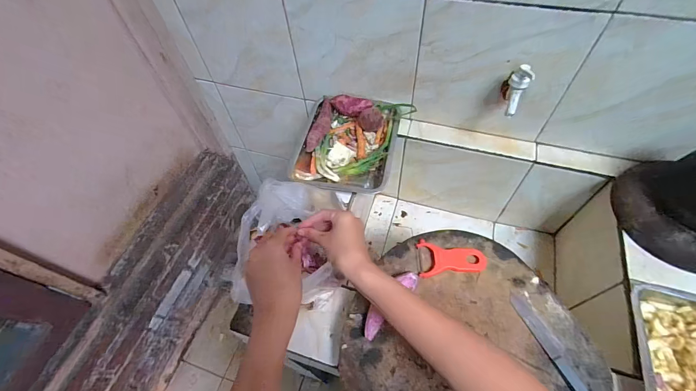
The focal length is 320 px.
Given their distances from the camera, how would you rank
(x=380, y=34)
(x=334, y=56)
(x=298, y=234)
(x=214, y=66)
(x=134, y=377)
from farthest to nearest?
(x=134, y=377)
(x=214, y=66)
(x=334, y=56)
(x=380, y=34)
(x=298, y=234)

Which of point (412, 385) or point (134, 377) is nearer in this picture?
point (412, 385)

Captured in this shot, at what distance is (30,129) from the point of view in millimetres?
711

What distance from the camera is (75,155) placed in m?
0.818

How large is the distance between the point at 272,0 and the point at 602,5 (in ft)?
1.975

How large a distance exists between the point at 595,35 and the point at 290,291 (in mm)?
637

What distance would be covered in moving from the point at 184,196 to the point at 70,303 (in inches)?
16.61

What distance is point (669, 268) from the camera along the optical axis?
0.580m

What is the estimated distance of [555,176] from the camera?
74.5cm

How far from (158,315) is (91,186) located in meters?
0.480

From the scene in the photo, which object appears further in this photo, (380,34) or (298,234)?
(380,34)

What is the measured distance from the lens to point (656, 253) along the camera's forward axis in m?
0.594

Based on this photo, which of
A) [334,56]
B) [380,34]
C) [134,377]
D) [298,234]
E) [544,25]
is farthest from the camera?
[134,377]

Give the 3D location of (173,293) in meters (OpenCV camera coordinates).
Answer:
(-0.611, 0.345, 1.122)

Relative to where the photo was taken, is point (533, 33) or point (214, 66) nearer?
point (533, 33)

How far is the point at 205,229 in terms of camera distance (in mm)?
1208

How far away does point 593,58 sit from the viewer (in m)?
0.568

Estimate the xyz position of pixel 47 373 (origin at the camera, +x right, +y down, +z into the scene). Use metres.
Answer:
(-0.742, 0.440, 0.789)

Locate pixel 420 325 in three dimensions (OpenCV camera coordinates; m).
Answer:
(0.078, 0.139, 0.344)

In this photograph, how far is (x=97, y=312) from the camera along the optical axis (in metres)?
0.881

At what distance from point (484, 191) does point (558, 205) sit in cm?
18.5

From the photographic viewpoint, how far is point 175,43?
34.09 inches

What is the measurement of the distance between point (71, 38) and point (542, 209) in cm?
121.0
